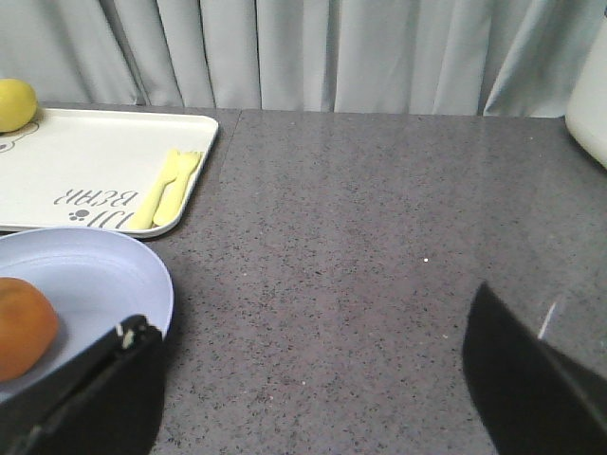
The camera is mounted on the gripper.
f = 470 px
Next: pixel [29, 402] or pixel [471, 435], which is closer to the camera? Pixel [29, 402].
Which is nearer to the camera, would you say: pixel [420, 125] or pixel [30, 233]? Pixel [30, 233].
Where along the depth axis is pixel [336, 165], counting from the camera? 59.3 cm.
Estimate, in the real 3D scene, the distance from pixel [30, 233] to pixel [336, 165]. 34.4 cm.
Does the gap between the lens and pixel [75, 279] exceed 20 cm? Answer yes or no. Yes.
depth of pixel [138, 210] 49.8 cm.
